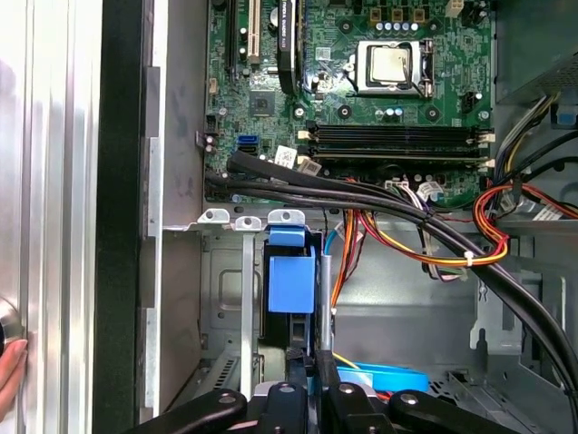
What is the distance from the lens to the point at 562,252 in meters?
0.220

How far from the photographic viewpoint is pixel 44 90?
33.6 cm

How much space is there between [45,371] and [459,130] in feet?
1.411

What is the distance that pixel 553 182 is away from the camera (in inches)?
12.31

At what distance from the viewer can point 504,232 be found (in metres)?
0.280

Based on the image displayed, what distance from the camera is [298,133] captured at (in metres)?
0.310

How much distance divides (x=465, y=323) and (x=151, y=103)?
30.6 centimetres

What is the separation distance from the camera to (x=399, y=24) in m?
0.309

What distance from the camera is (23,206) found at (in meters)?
0.334

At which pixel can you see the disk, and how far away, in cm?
(290,285), 16.6 cm

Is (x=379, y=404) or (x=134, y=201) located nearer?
(x=379, y=404)

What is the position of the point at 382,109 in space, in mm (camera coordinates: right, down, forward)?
(80, -92, 309)

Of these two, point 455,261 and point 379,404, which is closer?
point 379,404

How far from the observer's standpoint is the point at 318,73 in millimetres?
311

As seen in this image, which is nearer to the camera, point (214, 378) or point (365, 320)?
point (214, 378)

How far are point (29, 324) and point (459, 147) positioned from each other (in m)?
0.419

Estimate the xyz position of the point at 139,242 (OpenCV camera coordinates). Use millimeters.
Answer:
(-65, 11, 154)

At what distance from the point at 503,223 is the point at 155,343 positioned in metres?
0.260
